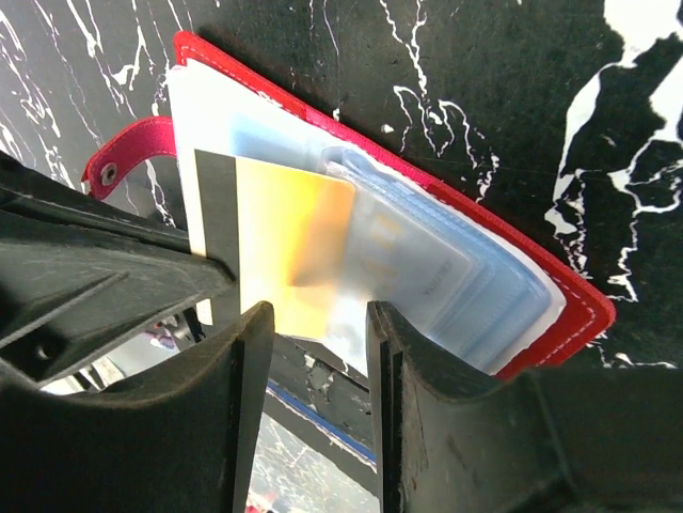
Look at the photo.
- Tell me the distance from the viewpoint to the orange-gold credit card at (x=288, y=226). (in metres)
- 0.14 m
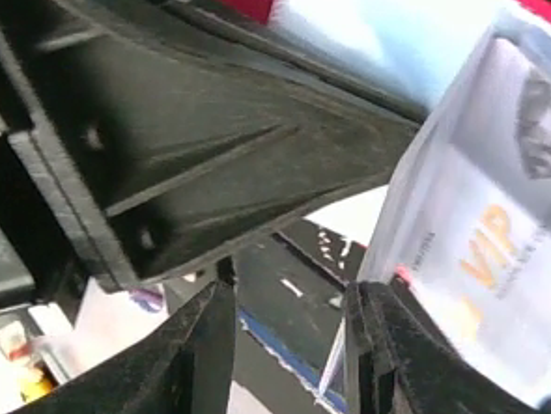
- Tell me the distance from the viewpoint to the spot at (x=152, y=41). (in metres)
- 0.15 m
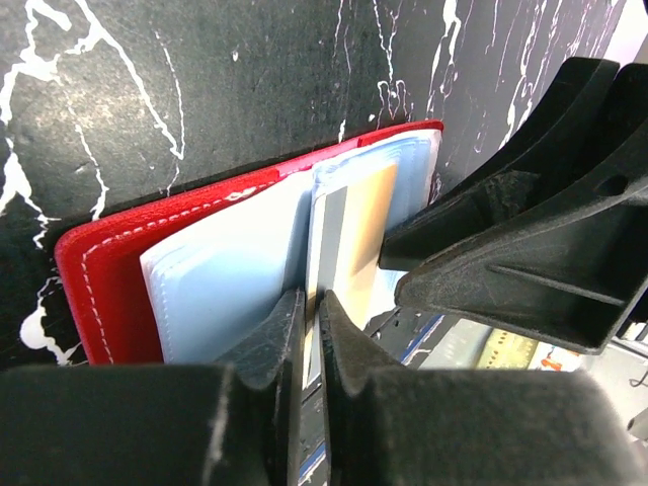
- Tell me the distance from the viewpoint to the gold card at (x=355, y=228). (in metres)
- 0.15 m
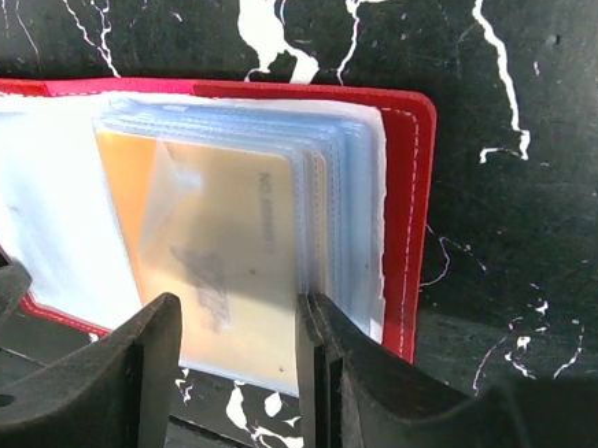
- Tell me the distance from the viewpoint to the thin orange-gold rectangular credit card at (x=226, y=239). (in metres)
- 0.14 m
